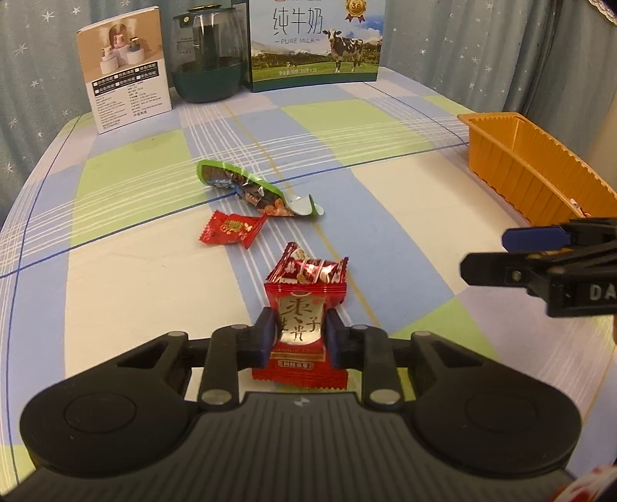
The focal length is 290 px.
1. Need depth of the surface at (464, 205) from the camera. (Unit: centimetres) A rough figure will do.
Approx. 27 cm
2. the camera and the surface at (287, 36) more than 90 cm apart? True or false?
False
3. Compute the depth of the surface at (154, 115) in camera coordinates. (Unit: centimetres) A rough figure will do.
Approx. 40 cm
4. Camera distance of the surface at (535, 353)? (Unit: centimetres) A rough figure will do.
Approx. 16 cm
5. Taking the surface at (292, 348) as the closer one, how much farther is the surface at (496, 187)? (Unit: centimetres) A rough figure will do.
Approx. 16 cm
6. From the camera's point of view, is the surface at (233, 360) more than 10 cm away? True or false?
False
7. I want to know how far the surface at (535, 353) is from the surface at (154, 115). (Unit: centimetres) A rough figure will do.
Approx. 57 cm
